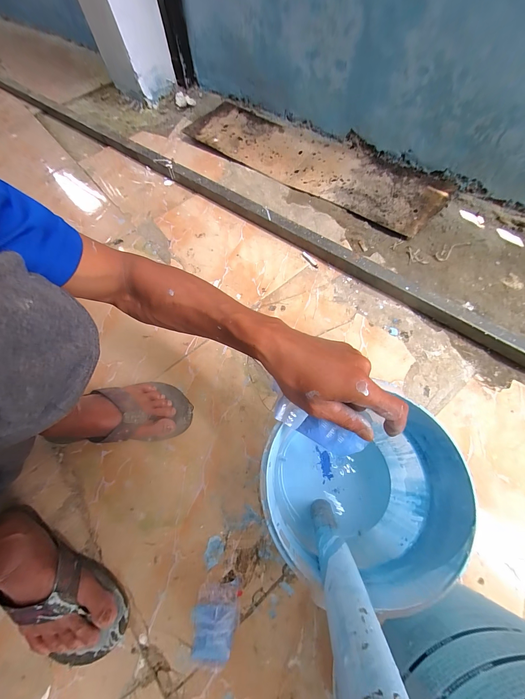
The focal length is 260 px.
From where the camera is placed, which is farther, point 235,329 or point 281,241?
point 281,241

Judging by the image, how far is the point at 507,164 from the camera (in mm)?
604

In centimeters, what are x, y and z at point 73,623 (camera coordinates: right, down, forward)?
(-26.4, 38.3, 36.7)

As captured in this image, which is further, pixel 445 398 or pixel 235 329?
pixel 445 398

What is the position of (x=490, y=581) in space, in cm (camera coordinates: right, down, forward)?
(32.9, 33.4, 37.9)

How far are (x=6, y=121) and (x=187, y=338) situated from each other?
3.952 feet

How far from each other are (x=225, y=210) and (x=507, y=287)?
710 mm

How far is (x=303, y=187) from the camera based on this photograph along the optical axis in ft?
2.44

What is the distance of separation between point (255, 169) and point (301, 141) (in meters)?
0.18

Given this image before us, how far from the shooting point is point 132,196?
78.5cm

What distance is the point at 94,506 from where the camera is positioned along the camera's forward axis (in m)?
0.45

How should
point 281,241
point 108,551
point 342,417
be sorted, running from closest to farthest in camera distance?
point 342,417
point 108,551
point 281,241

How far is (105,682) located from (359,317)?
0.72 meters

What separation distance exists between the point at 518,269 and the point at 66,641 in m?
1.08

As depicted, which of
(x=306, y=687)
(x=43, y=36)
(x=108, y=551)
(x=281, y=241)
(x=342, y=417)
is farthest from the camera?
(x=43, y=36)

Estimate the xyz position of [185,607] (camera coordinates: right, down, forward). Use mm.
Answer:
(-115, 387, 394)

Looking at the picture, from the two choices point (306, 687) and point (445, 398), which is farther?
point (445, 398)

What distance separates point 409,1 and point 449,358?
699mm

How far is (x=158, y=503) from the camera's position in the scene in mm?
447

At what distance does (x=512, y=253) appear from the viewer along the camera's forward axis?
635 mm

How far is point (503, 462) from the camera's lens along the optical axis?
1.457 ft

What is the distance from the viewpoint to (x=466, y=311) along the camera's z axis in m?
0.52

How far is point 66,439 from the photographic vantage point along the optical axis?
1.532 feet
